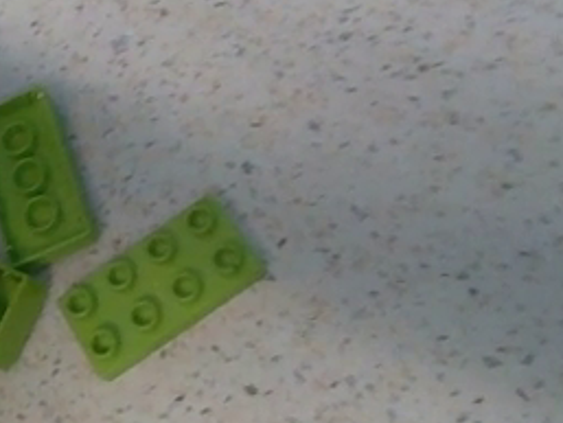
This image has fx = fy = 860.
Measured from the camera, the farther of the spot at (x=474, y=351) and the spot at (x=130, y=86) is the spot at (x=130, y=86).
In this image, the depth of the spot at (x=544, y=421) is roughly 26.0cm.
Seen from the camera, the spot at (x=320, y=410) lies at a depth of 26.9cm.
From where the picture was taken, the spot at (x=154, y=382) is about 27.8cm away.
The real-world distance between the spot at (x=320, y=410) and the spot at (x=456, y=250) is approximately 6.4cm.
